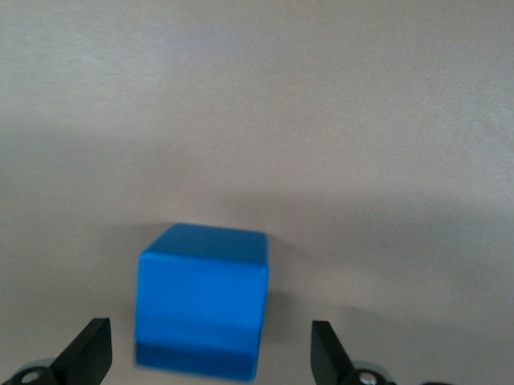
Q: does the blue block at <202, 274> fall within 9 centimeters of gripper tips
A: Yes.
